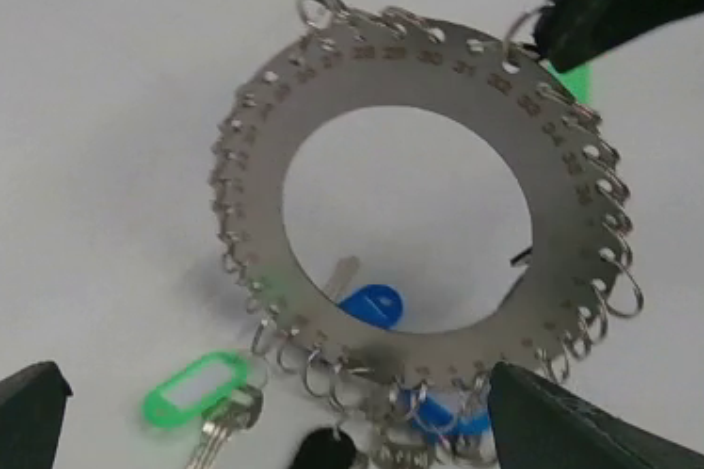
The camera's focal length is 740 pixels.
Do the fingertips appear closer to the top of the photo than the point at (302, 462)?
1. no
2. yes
2
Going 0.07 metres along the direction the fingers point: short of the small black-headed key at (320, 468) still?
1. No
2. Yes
1
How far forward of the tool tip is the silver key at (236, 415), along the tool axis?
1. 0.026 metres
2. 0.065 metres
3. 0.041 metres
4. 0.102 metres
2
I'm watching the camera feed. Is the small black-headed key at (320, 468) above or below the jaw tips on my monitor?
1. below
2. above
1
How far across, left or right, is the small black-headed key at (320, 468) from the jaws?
Right: 0.017 metres
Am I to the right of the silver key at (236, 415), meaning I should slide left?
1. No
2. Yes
2
